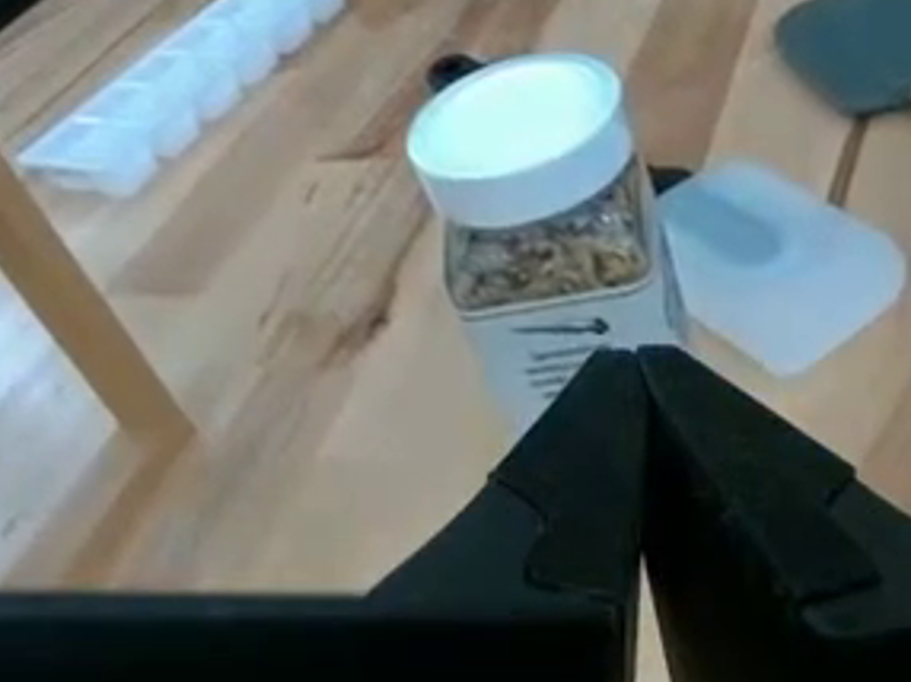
Measure the width of the white lid at pixel (x=520, y=138) from the image. Use cm.
4.3

Based on this photo, what's the distance between the jar at pixel (x=562, y=285) and the wooden-handled spatula at pixel (x=887, y=46) in cm?
21.5

Find which of the jar at pixel (x=562, y=285) and the wooden-handled spatula at pixel (x=887, y=46) lies farther from the camera.
wooden-handled spatula

